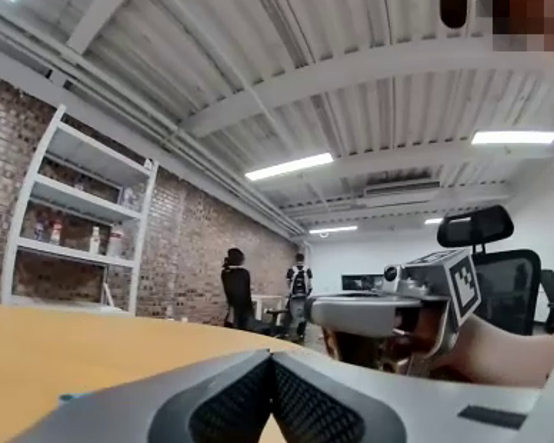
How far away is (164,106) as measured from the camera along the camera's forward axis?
230.8cm

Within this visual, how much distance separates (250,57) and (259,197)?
226.6 centimetres

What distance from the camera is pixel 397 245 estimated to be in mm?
4522

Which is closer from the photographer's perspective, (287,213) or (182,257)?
(182,257)

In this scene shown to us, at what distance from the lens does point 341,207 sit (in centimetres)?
462.8

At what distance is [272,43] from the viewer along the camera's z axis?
169.9cm

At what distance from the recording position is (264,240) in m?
4.745

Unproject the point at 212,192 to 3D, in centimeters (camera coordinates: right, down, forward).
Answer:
(-102.2, -47.8, 333.7)

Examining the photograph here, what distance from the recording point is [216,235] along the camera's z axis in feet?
10.943

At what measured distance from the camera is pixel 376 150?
3145 mm

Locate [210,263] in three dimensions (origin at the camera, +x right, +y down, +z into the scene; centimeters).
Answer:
(-99.6, 62.7, 310.9)

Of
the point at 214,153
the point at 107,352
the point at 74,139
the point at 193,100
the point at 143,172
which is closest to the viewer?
the point at 107,352

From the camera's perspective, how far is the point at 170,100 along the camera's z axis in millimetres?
2234

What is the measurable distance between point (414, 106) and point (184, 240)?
3360 mm

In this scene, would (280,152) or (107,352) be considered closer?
(107,352)

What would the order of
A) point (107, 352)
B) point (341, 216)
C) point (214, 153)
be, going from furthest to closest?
point (341, 216) → point (214, 153) → point (107, 352)

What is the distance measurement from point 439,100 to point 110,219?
3.750m

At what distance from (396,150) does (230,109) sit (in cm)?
240.0

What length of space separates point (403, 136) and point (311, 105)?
1.432 meters

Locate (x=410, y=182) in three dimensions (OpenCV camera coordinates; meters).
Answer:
(2.402, -0.740, 3.616)

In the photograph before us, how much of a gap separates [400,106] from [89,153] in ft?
10.563

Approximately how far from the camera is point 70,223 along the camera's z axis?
1.471m

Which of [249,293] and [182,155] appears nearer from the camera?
[249,293]
